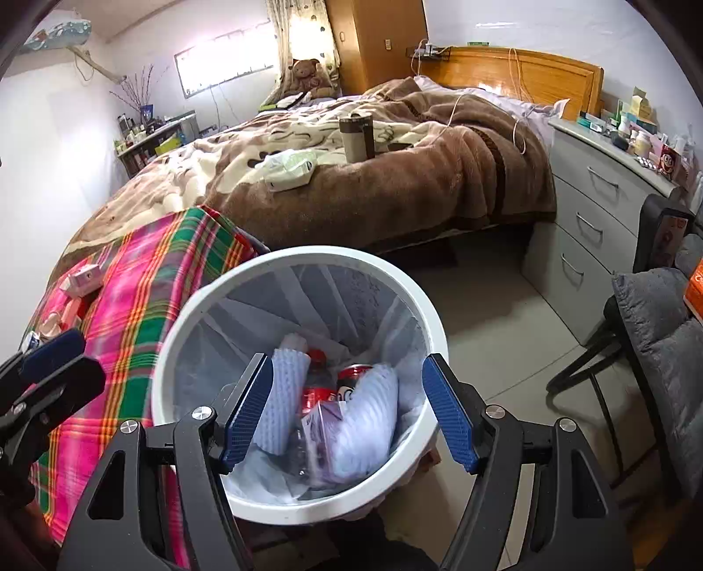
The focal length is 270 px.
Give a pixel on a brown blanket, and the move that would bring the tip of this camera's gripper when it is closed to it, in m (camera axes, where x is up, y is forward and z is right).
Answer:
(352, 167), offset (0.309, 0.425, 0.015)

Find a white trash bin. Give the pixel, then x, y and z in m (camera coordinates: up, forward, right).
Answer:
(188,309), at (-0.018, 0.233, -0.152)

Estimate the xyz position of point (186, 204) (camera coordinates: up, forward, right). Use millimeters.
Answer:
(221, 582, -404)

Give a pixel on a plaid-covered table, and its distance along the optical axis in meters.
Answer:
(132, 308), 0.256 meters

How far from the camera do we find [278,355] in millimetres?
269

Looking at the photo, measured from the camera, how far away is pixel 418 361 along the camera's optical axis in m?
0.200

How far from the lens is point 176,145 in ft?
5.745

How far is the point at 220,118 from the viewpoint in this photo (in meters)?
2.029

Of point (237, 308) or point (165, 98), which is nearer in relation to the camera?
point (237, 308)

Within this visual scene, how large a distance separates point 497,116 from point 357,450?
34.39 inches

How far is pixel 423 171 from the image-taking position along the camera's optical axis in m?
0.543

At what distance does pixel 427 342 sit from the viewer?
177 mm

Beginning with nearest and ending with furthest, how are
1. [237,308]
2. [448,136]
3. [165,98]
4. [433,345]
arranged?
[433,345], [237,308], [448,136], [165,98]

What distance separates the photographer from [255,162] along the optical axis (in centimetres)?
69.5

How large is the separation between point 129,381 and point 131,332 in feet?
0.215

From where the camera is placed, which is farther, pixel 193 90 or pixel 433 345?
pixel 193 90

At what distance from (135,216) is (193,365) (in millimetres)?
706

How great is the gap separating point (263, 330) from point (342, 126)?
528mm

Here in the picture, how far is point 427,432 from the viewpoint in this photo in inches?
5.19

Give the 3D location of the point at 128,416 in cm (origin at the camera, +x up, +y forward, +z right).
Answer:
(-10.9, 16.0, -18.8)

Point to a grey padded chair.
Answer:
(659, 334)

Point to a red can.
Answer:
[354,378]
